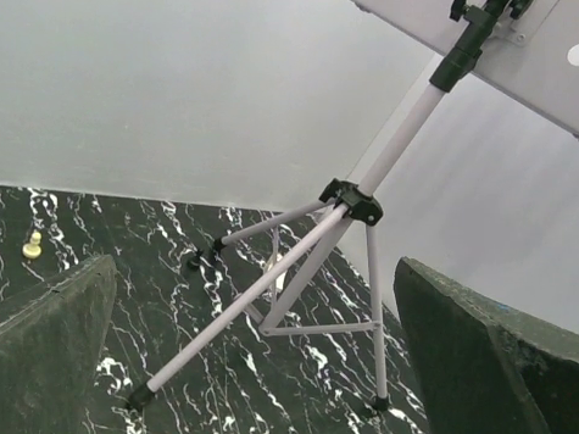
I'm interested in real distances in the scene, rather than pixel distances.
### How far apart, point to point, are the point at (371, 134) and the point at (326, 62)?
Approx. 243 millimeters.

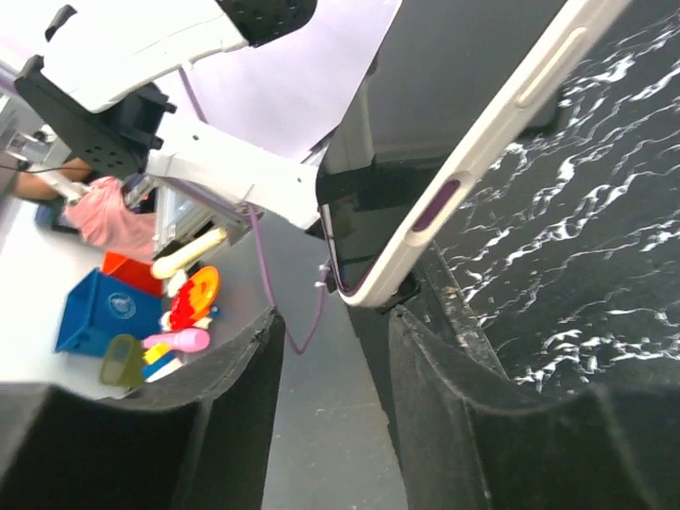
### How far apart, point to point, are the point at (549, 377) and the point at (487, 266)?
Approx. 431 millimeters.

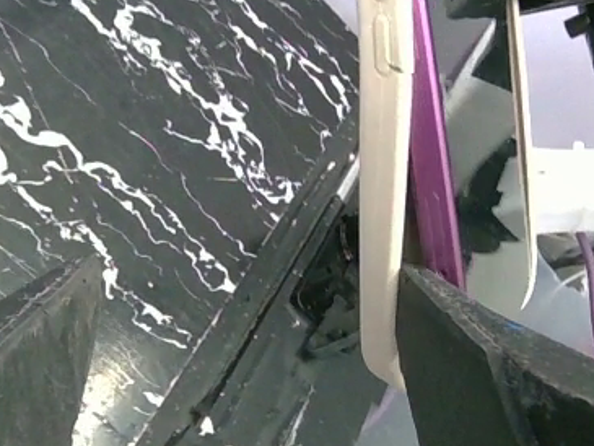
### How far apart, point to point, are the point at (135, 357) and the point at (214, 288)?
Approx. 83 millimeters.

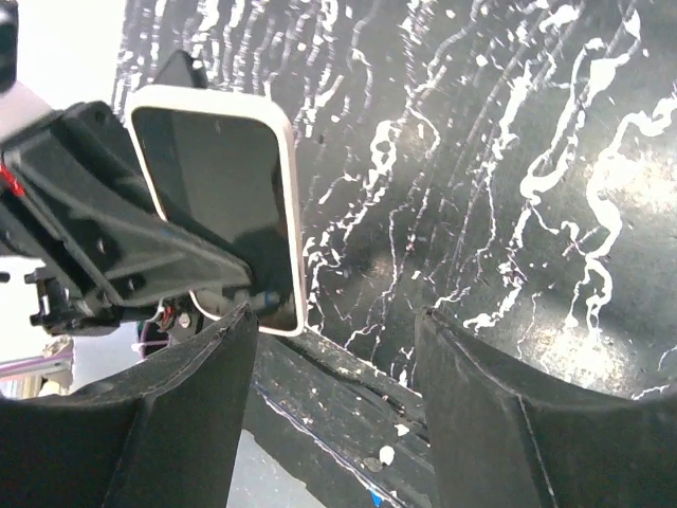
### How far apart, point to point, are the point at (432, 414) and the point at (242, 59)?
Approx. 454 millimeters.

